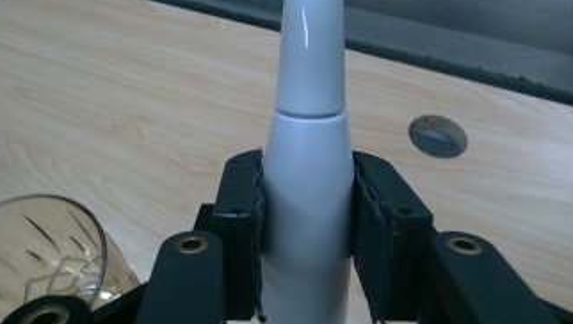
- Any idea how far the surface at [91, 182] is from the spot near [305, 159] in cm? Number only.
= 26.7
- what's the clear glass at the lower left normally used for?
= holding drinks
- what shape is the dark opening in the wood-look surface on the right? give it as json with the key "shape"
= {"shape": "round"}
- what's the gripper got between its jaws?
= a smooth white tapered object
- Depth of the surface at [406, 166] minus depth of the surface at [303, 56] in cm? Number only.
= 23.5
- distance from the surface at [326, 216] to the surface at [431, 95] in cm? Number only.
= 31.3
- How far into the scene is the spot near [305, 159], counting from the camera in cm? Number only.
= 8.5
